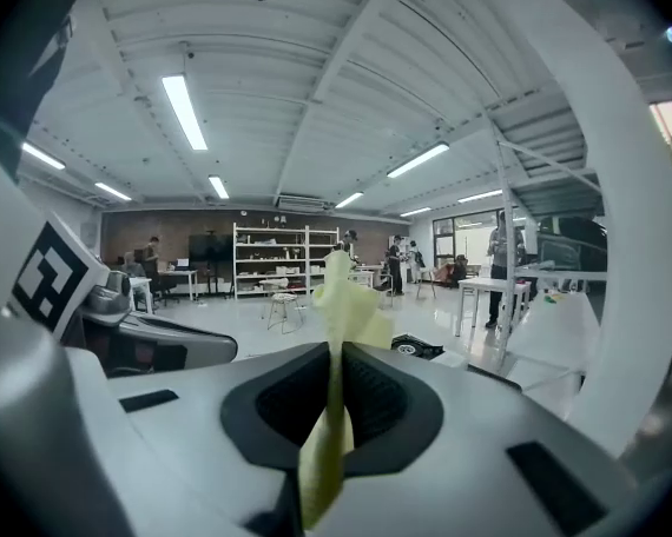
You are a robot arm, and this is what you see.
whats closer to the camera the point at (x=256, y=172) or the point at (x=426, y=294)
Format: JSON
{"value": "point at (x=256, y=172)"}
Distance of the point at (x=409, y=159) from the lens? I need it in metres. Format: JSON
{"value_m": 2.36}
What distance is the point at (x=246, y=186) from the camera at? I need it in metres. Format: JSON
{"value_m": 3.90}
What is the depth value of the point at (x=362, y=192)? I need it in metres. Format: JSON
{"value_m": 3.93}
